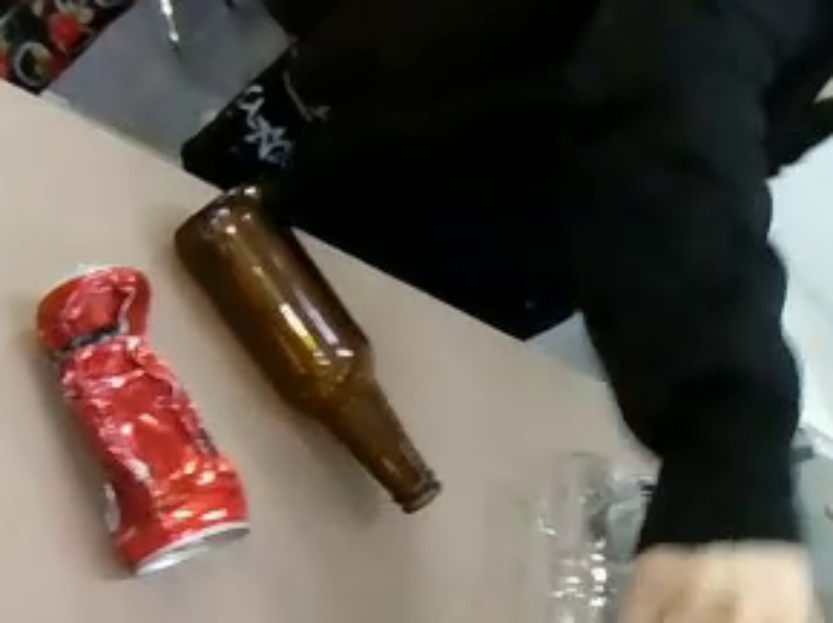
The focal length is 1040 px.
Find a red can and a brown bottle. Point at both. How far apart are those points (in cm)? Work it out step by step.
Red can: at (173, 489), depth ~ 38.9 cm
Brown bottle: at (280, 305), depth ~ 50.6 cm
Gap across the image ~ 8.5 cm
Depth gap = 50.6 - 38.9 = 11.7 cm
Straight-line distance = sqrt(gap across the image**2 + depth gap**2) = sqrt(8.5**2 + 11.7**2) = 14.5 cm
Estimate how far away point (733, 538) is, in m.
0.451
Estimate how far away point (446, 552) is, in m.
0.604
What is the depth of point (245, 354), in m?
0.522
